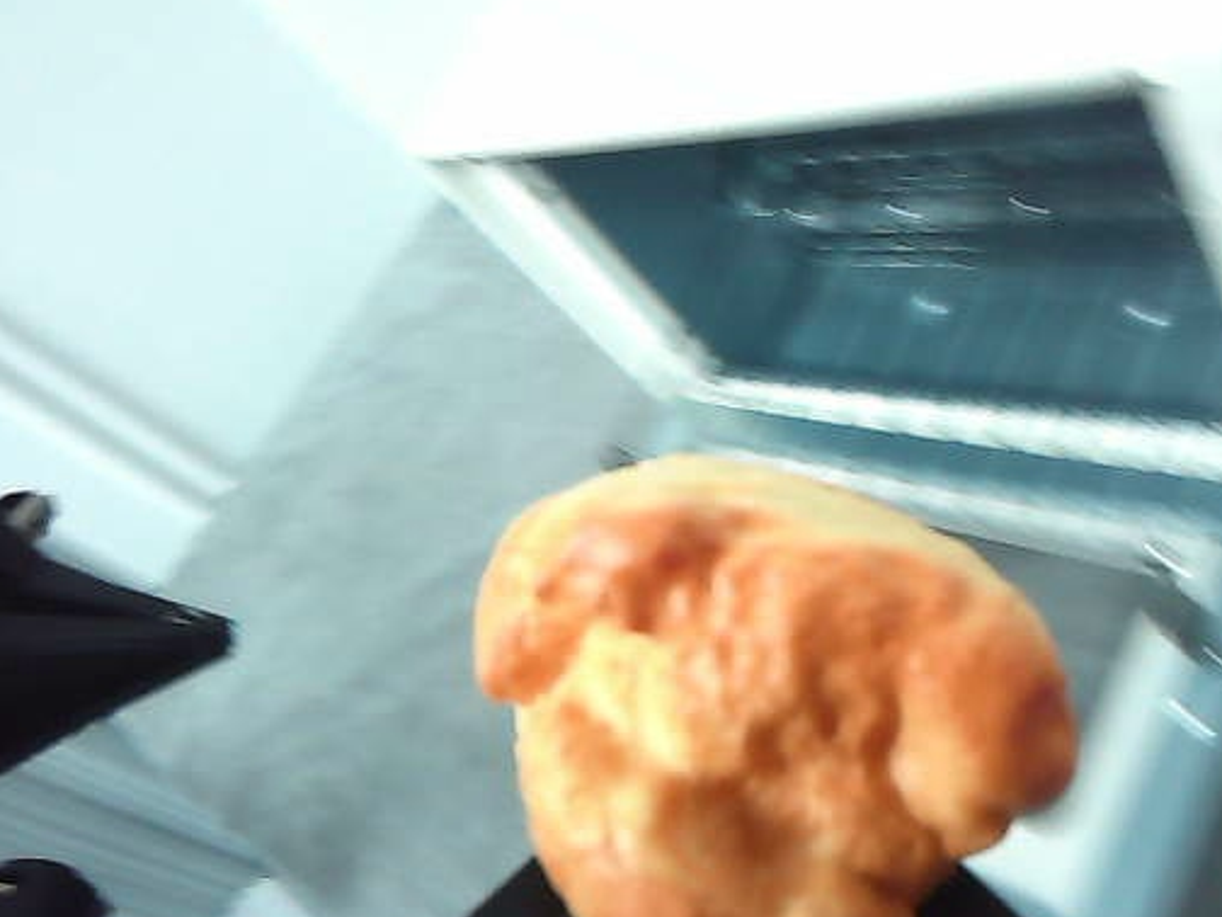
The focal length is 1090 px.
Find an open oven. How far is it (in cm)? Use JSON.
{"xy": [961, 270], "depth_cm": 47.9}
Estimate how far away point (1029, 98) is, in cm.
24.4
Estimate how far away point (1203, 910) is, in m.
0.318
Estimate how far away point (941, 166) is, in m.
0.470
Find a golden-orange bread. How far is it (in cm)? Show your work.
Location: (764, 741)
Edges: (491, 560), (949, 869)
Apparent size = sqrt((949 - 491)^2 + (869 - 560)^2) = 552 px
Actual size: about 4.4 cm
Distance from the camera = focal length * actual size / apparent size = 1090 * 4.4 / 552 = 8.7 cm
